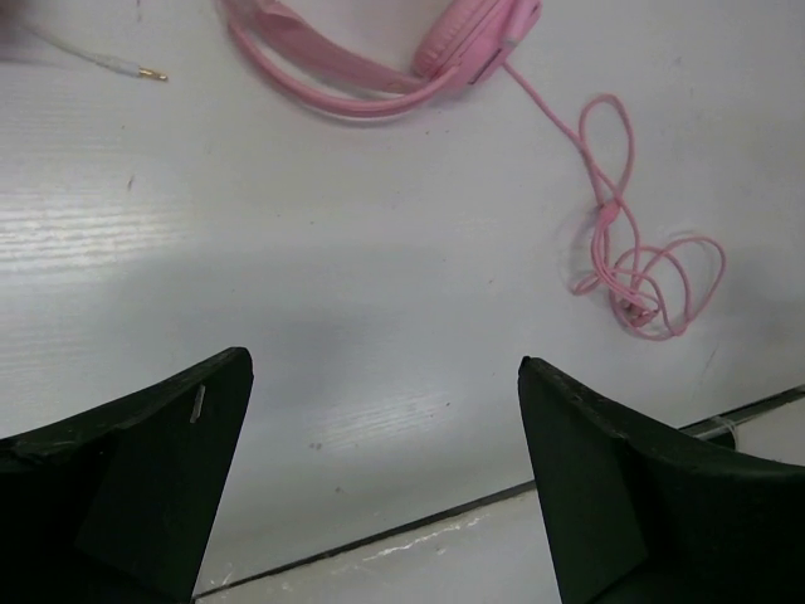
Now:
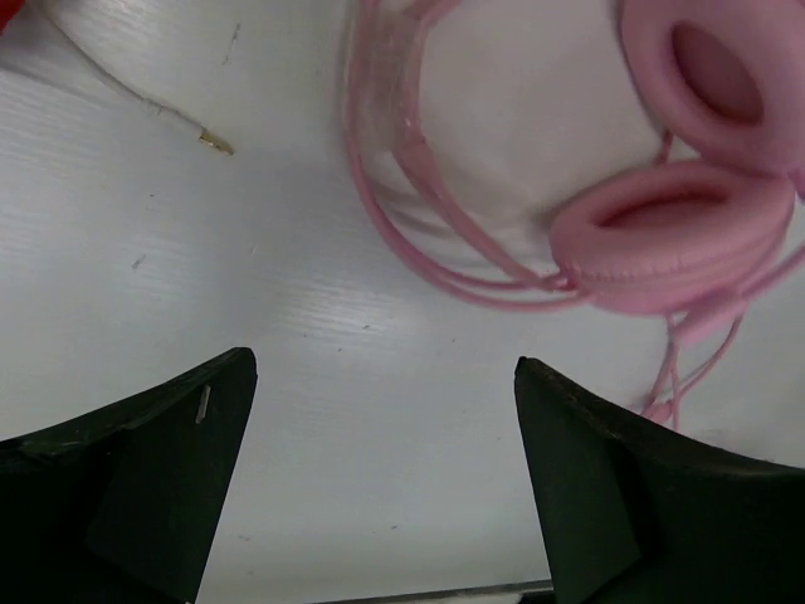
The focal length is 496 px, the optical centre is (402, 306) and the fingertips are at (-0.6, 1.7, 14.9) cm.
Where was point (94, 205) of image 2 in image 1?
[87, 144]
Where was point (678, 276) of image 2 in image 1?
[486, 1]
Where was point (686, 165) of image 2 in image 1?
out of view
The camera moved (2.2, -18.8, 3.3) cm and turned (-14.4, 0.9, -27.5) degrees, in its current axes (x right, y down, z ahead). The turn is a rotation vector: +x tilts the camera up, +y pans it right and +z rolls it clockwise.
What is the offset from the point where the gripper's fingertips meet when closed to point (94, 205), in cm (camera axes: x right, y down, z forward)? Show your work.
In image 1: (87, 144)
Lens distortion: small
Corrected for the turn = (87, 144) rotated by (14.4, -0.9, 27.5) degrees = (185, -170)
Shift in y = -170 - 205 = -375 px
Pixels from centre = -170 - 306 = -476 px
Depth = (focal length * move down - pixels from centre * move ahead) / shift = (496 * (-18.8) - (-476) * 3.3) / (-375) = (-9324.8 - (-1570.8)) / (-375) = -7754 / (-375) = 20.7 cm
Right of the camera ~ -13.0 cm
Down from the camera ~ -4.3 cm
From the fingertips = (right, down, depth) - fingertips = (-13.0, -4.3, 20.7) - (-0.6, 1.7, 14.9) = (-12.4, -6.0, 5.8) cm
If I closed now, would that point be between the fingertips? no
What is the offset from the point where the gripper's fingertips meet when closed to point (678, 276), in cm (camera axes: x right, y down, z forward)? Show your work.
In image 1: (486, 1)
Lens distortion: small
Corrected for the turn = (486, 1) rotated by (14.4, -0.9, 27.5) degrees = (684, -105)
Shift in y = -105 - 276 = -381 px
Pixels from centre = -105 - 306 = -411 px
Depth = (focal length * move down - pixels from centre * move ahead) / shift = (496 * (-18.8) - (-411) * 3.3) / (-381) = (-9324.8 - (-1356.3)) / (-381) = -7968.5 / (-381) = 20.9 cm
Right of the camera ~ 11.8 cm
Down from the camera ~ -1.3 cm
From the fingertips = (right, down, depth) - fingertips = (11.8, -1.3, 20.9) - (-0.6, 1.7, 14.9) = (12.4, -3.0, 6.0) cm
If I closed now, would that point be between the fingertips? no
